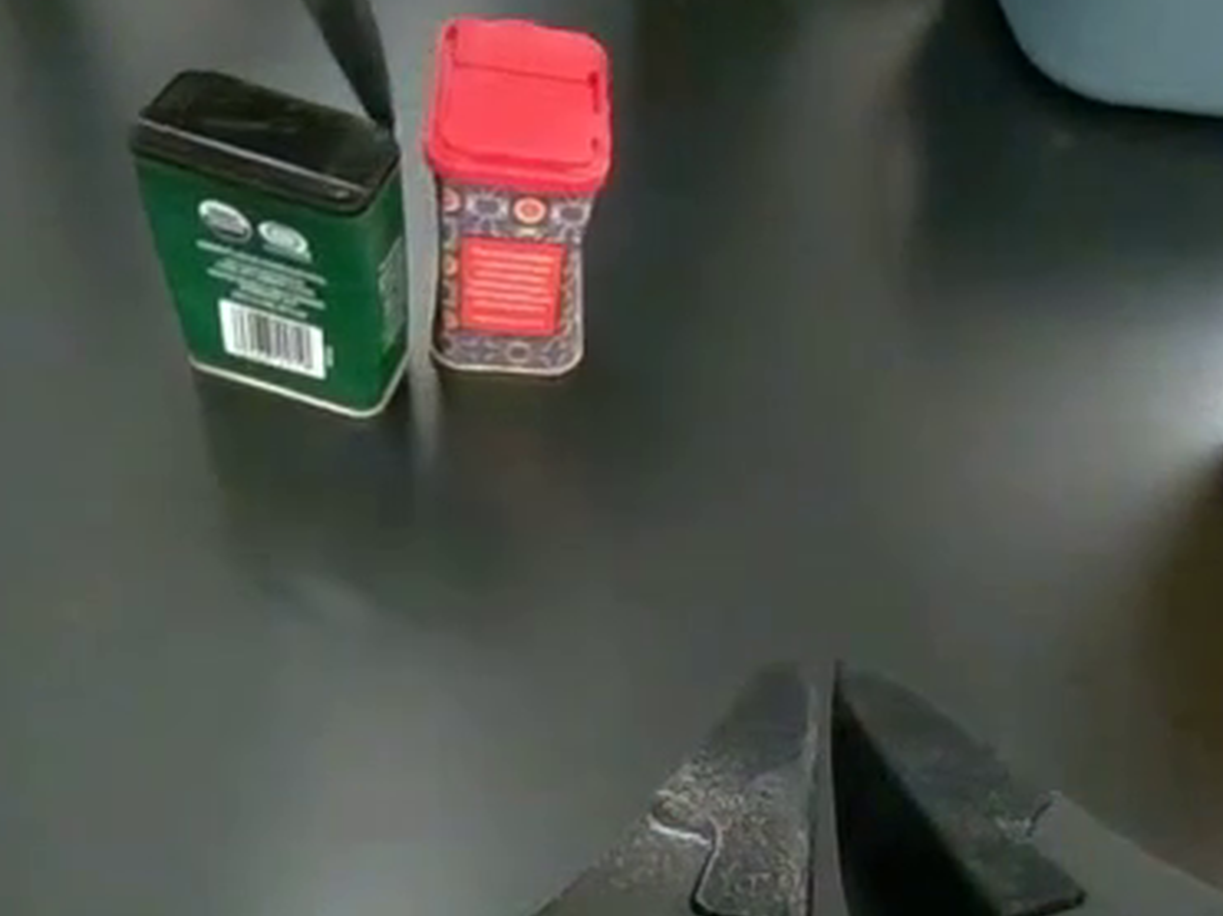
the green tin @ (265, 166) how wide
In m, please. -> About 0.063 m
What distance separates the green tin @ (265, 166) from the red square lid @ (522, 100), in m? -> About 0.069 m
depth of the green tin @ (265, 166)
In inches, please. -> About 9.9 in
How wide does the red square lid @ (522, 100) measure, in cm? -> About 4.5 cm
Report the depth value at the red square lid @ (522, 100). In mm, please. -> About 283 mm
